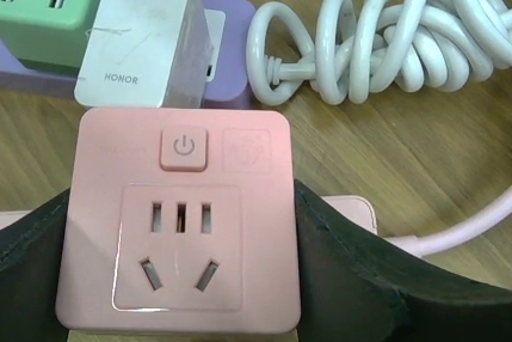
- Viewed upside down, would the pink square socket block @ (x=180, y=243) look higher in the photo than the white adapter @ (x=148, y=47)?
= yes
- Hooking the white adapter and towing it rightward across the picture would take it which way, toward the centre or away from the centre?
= toward the centre
